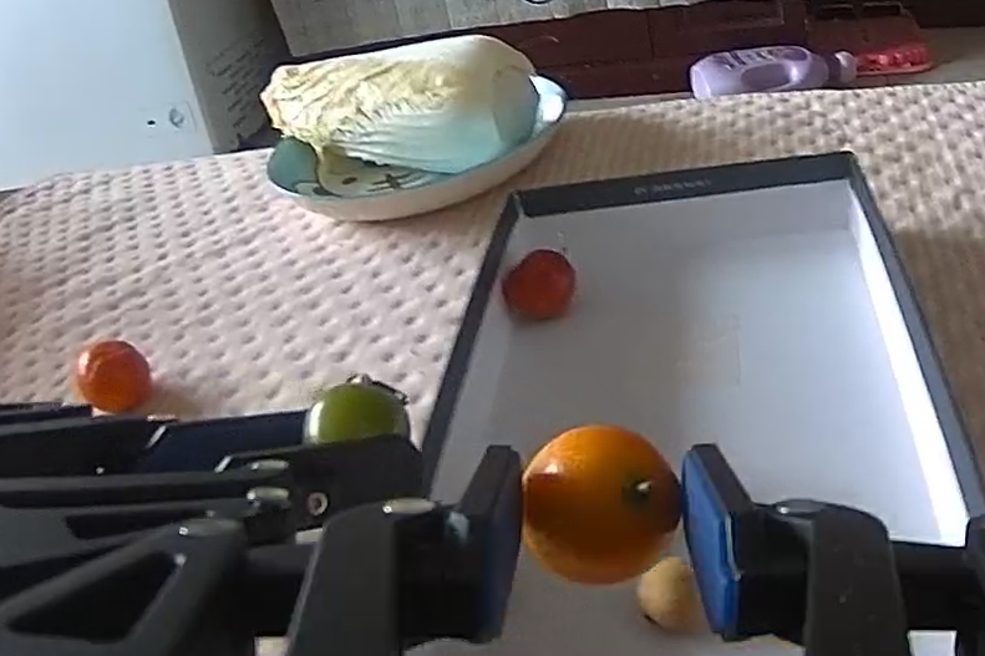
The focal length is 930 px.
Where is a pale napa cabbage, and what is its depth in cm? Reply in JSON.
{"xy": [446, 102], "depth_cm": 54.8}
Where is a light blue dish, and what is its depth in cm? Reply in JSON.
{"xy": [405, 187], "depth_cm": 54.0}
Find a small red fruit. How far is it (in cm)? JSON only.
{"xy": [115, 377], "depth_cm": 41.0}
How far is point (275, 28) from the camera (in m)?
2.208
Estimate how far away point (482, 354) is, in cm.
38.1
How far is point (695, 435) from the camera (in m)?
0.344
